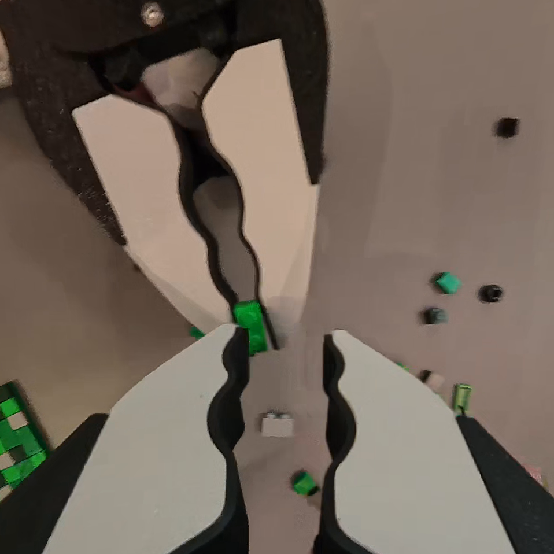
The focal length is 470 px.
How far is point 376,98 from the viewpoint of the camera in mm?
271

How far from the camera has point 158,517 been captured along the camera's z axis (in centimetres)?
6.6

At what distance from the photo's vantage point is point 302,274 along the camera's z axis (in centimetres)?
15.8

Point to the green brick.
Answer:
(249,328)

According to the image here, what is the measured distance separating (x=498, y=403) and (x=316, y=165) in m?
0.187

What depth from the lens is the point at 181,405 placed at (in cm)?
9.2

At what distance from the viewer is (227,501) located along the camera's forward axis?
0.227ft

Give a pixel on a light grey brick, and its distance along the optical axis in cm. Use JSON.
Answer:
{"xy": [277, 424], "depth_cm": 24.0}

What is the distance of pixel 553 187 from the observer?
270 mm

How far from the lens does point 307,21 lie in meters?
0.149

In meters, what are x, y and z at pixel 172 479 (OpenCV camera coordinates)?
(-0.018, 0.035, 0.074)

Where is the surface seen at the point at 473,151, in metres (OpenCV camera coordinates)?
(0.107, -0.063, 0.270)

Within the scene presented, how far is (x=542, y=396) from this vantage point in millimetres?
256

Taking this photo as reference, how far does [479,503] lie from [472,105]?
249 millimetres
